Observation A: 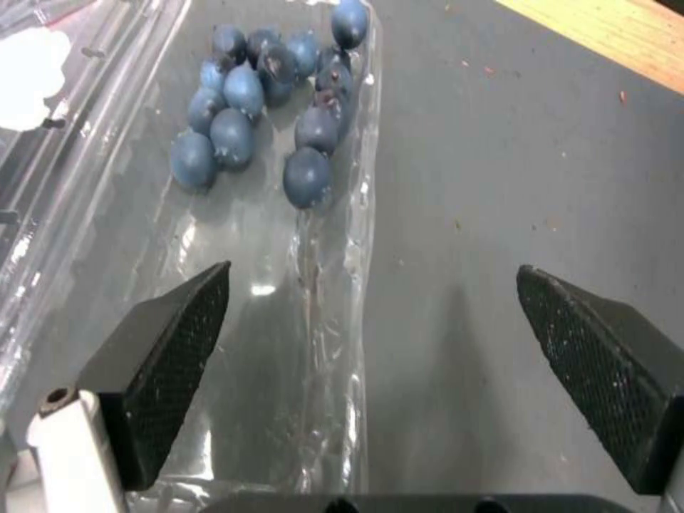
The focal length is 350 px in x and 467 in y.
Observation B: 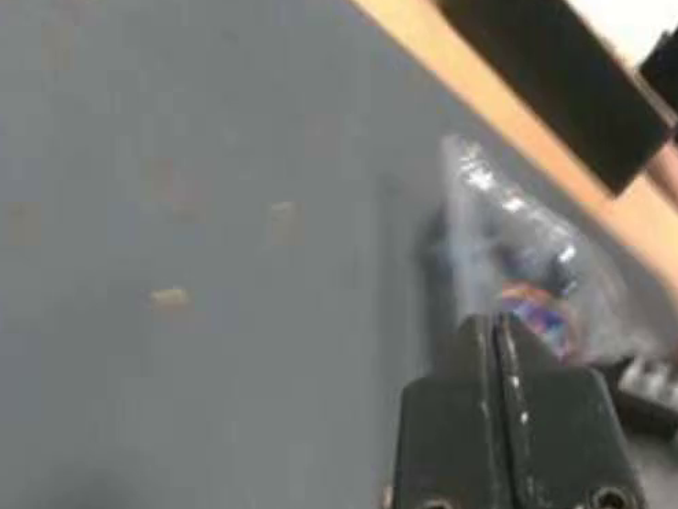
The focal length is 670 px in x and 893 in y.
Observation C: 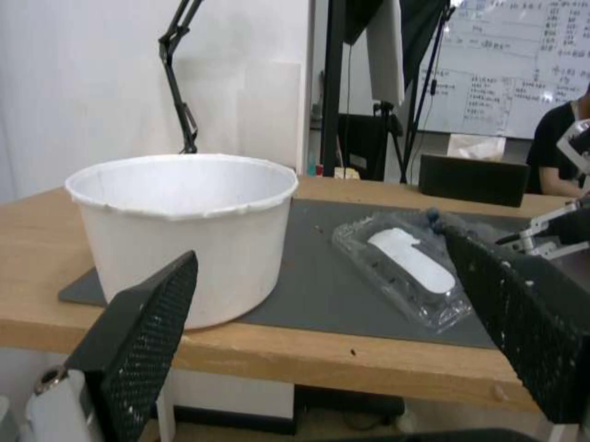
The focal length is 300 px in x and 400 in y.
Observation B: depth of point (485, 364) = 12.1 cm
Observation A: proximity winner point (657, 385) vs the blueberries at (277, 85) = point (657, 385)
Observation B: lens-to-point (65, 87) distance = 19.4 cm
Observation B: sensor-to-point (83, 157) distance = 18.7 cm
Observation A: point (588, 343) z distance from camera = 8.6 cm
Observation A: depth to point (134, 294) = 13.2 cm
